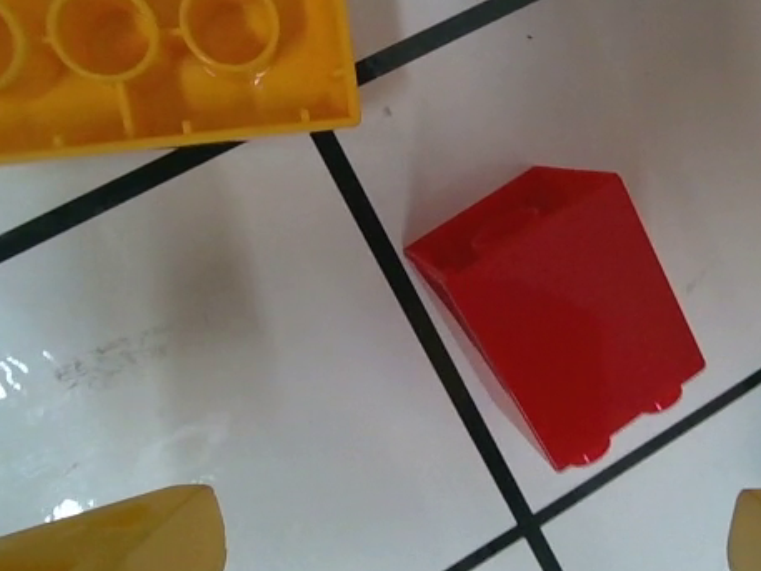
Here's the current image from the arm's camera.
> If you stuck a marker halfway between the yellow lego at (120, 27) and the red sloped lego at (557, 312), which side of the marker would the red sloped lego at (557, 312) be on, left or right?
right
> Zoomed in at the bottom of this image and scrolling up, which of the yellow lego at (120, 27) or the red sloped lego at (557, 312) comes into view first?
the red sloped lego
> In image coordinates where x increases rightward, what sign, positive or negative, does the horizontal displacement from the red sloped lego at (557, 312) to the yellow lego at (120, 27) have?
negative
